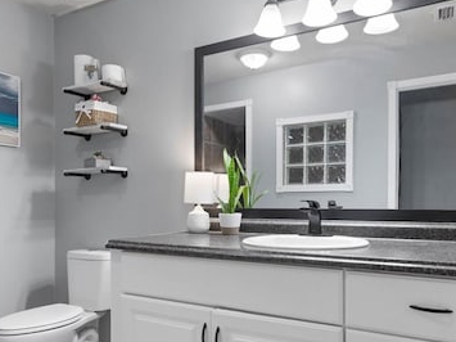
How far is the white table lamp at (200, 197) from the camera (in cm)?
211.9
